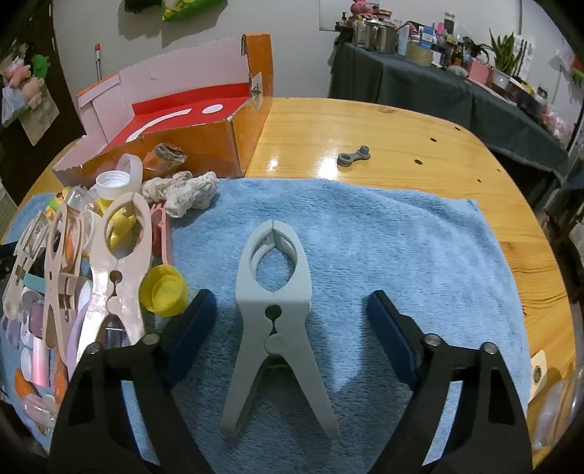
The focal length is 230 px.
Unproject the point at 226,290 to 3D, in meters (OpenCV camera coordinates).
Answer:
(-0.034, 0.030, 0.118)

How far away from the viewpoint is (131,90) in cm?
25.2

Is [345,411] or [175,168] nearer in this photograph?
[345,411]

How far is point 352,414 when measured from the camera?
0.078 m

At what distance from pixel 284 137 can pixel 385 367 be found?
22.0cm

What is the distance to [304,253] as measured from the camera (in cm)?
12.0

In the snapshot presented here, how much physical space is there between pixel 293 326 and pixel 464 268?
0.121m

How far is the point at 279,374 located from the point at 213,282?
0.201 feet

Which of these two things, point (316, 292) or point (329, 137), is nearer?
point (316, 292)

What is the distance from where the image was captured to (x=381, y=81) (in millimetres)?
403

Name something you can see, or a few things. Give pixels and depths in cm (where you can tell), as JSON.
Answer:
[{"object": "yellow cap", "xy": [164, 288], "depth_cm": 11.6}, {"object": "grey link", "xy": [352, 157], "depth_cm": 19.1}, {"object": "round wooden table", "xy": [402, 124], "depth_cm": 25.2}, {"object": "box", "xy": [204, 146], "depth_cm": 14.7}, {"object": "pale grey clamp", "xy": [272, 292]}]

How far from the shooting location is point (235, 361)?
0.315 feet

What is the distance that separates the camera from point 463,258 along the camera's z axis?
4.84 inches

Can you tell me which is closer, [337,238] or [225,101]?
[337,238]

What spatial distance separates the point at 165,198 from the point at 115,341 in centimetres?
10.1

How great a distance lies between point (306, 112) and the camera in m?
0.263

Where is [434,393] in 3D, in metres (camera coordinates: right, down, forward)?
(0.041, 0.046, 0.043)

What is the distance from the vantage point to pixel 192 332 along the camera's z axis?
0.079m
